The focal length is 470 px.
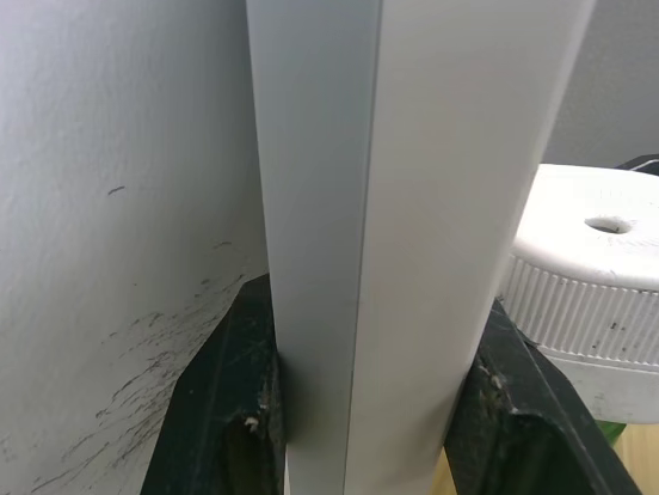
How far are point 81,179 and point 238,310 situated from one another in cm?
3.1

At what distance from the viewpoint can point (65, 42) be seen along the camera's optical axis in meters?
0.062

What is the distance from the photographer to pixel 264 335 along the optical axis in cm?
6.7

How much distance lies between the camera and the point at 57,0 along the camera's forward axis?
0.060 meters

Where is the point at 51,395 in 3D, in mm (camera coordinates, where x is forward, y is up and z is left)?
(79, -26, 48)

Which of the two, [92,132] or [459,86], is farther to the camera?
[92,132]

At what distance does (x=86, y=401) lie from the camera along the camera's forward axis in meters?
0.086

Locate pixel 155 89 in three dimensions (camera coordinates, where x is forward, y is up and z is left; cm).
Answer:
(7.4, 2.5, 2.8)

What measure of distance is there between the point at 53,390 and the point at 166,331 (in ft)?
0.076

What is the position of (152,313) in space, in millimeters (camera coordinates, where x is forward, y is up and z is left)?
(90, -13, 35)

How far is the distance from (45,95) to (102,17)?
13 mm

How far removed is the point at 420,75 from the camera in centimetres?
4.7

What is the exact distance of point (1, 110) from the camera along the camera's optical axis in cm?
5.9

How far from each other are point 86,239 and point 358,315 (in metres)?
0.047

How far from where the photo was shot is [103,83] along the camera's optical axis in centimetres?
6.8

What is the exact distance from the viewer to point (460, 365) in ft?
0.212

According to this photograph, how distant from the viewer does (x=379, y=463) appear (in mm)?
75

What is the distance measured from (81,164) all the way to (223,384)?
0.129ft

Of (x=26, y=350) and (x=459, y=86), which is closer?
(x=459, y=86)

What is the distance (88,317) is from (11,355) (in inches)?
0.50
